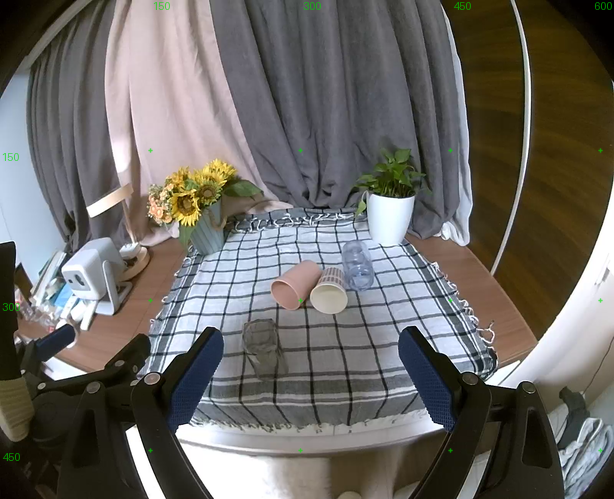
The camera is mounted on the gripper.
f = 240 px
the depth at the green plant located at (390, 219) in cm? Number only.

55.7

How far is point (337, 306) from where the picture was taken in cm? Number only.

43.4

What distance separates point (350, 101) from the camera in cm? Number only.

51.4

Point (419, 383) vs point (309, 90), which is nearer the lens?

point (419, 383)

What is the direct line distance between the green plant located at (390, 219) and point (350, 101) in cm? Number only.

33.1

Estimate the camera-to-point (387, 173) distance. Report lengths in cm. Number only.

52.8

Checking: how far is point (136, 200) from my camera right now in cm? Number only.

65.1

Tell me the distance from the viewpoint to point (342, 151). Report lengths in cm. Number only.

58.9

